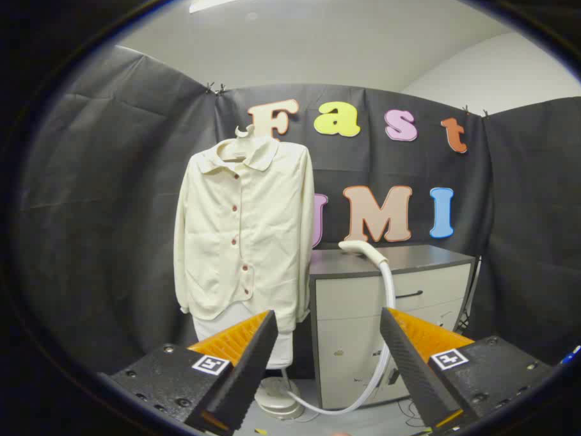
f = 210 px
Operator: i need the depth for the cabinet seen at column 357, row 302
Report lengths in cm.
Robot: 48.5
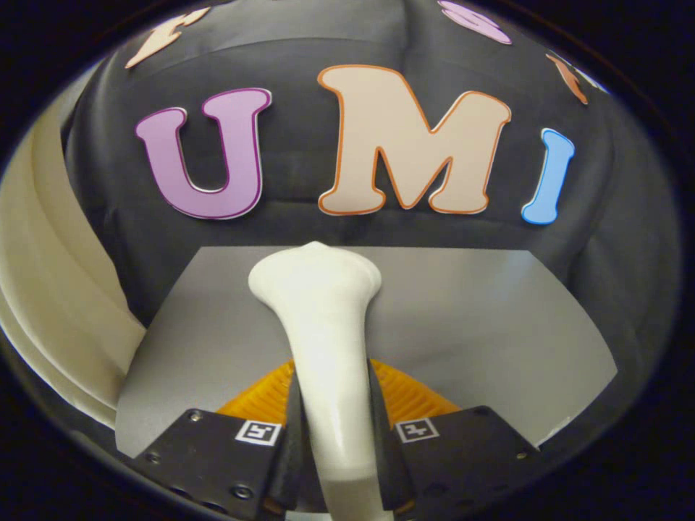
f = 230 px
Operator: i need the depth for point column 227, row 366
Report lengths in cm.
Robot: 18.0
